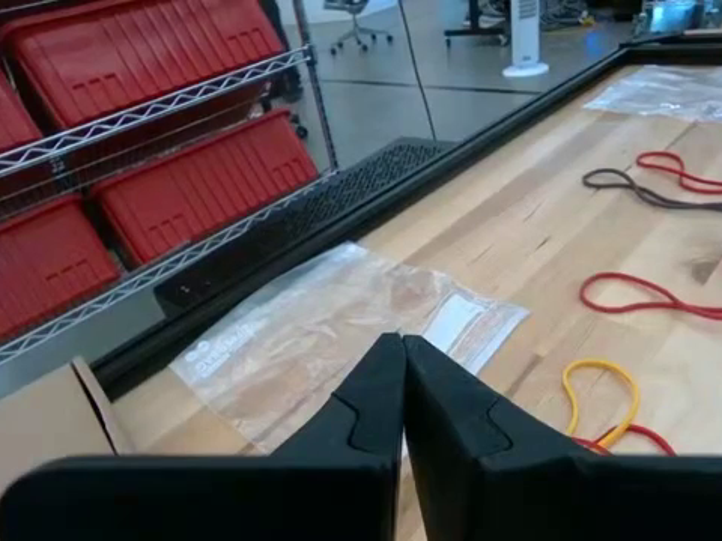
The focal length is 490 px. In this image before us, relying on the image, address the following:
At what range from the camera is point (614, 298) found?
0.288 meters

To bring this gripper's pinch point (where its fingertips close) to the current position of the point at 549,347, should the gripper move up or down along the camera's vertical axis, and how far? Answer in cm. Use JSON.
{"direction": "down", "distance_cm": 2.2}

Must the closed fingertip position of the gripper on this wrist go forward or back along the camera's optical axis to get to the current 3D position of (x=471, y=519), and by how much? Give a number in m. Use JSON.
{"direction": "back", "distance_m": 0.048}

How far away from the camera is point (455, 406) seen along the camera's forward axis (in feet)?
0.232

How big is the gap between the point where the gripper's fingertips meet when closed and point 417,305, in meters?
0.206

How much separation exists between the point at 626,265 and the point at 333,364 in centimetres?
19.7

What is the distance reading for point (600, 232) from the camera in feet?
1.138

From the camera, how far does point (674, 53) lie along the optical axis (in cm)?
62.4

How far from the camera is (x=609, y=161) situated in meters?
0.432

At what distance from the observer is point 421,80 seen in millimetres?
3875

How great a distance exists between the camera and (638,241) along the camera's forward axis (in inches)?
12.92

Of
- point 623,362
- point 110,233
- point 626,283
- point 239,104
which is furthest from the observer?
point 239,104

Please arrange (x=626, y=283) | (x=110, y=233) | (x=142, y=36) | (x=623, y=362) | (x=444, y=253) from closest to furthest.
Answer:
1. (x=623, y=362)
2. (x=626, y=283)
3. (x=444, y=253)
4. (x=142, y=36)
5. (x=110, y=233)

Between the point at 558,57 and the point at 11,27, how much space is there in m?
3.639

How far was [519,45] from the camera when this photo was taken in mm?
3423

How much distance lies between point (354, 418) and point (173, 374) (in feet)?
0.865

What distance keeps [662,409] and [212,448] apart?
0.715ft

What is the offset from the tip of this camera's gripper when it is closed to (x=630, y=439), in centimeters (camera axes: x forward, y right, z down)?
(10.2, 10.8, 5.4)

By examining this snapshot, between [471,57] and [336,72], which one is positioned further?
[336,72]

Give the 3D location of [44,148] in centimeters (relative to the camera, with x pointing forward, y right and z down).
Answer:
(91.8, -60.2, -23.3)

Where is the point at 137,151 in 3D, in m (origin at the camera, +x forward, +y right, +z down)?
(1.121, -0.516, -0.276)

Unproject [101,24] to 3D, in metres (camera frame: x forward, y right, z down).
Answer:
(0.984, -0.527, -0.499)

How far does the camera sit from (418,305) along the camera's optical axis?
1.028 feet

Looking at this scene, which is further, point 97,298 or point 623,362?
point 97,298

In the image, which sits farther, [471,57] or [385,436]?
[471,57]

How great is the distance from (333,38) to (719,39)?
17.767 feet

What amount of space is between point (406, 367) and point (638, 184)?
382 mm
